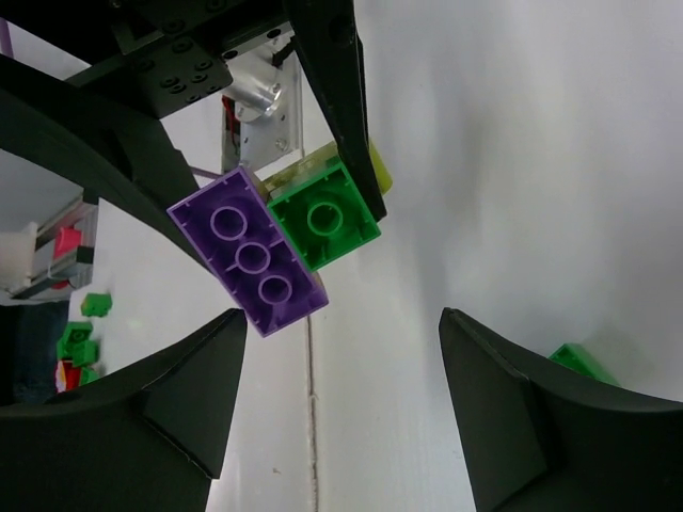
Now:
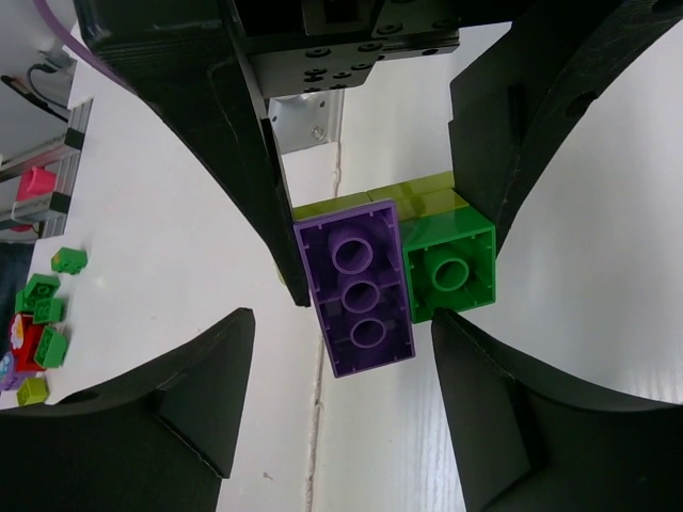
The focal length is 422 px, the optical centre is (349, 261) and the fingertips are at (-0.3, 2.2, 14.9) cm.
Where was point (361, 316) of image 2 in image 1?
[262, 276]
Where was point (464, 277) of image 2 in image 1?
[340, 219]
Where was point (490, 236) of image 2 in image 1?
[343, 173]
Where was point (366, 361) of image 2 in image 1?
[286, 316]
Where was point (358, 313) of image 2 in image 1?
[258, 273]
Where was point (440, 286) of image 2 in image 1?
[319, 231]
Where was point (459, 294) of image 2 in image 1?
[350, 239]
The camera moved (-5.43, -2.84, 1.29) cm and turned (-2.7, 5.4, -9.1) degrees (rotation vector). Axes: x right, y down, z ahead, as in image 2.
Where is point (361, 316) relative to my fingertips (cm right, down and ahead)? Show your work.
In image 1: (262, 276)
Lens distortion: small
Without the rotation = (262, 276) rotated by (2.7, -5.4, 9.1) degrees = (220, 239)
Shift in x = 220 - 361 = -141 px
Pixels from centre = 220 - 349 = -129 px
Depth = (focal length × move right - pixels from centre × move ahead) / shift = (422 × (-5.43) - (-129) × 1.29) / (-141) = (-2291.46 - (-166.41)) / (-141) = -2125.05 / (-141) = 15.1 cm
Right of the camera = (x - centre x) × depth / focal length = (361 - 349) × 15.1 / 422 = 0.4 cm
Down from the camera = (y - centre y) × depth / focal length = (316 - 261) × 15.1 / 422 = 2.0 cm
Offset = (right, down, depth) - fingertips = (0.4, 2.0, 15.1) - (-0.3, 2.2, 14.9) = (0.7, -0.2, 0.2) cm
If I closed now, would that point be between the fingertips? yes
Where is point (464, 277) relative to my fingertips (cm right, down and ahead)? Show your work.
In image 1: (340, 219)
Lens distortion: small
Without the rotation = (340, 219) rotated by (2.7, -5.4, 9.1) degrees = (308, 194)
Shift in x = 308 - 464 = -156 px
Pixels from centre = 308 - 349 = -41 px
Depth = (focal length × move right - pixels from centre × move ahead) / shift = (422 × (-5.43) - (-41) × 1.29) / (-156) = (-2291.46 - (-52.89)) / (-156) = -2238.57 / (-156) = 14.3 cm
Right of the camera = (x - centre x) × depth / focal length = (464 - 349) × 14.3 / 422 = 3.9 cm
Down from the camera = (y - centre y) × depth / focal length = (277 - 261) × 14.3 / 422 = 0.5 cm
Offset = (right, down, depth) - fingertips = (3.9, 0.5, 14.3) - (-0.3, 2.2, 14.9) = (4.2, -1.7, -0.6) cm
If I closed now, would that point be between the fingertips? maybe
